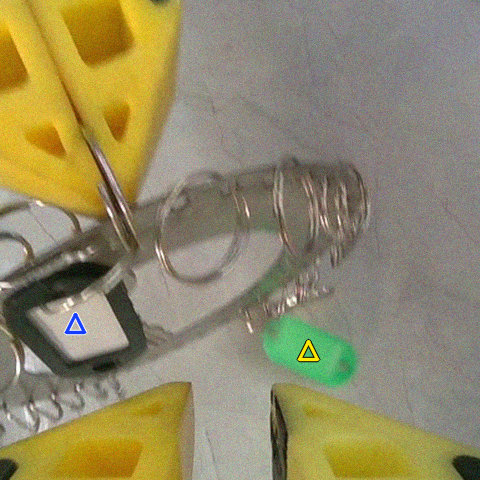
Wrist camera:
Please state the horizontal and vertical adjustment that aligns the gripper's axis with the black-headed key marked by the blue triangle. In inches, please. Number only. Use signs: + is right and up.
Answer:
-1.3, 0.3
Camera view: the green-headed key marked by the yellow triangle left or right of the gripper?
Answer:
right
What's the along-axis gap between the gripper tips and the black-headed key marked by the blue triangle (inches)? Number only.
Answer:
0.7
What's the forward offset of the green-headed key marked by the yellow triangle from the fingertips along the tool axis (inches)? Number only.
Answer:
4.0
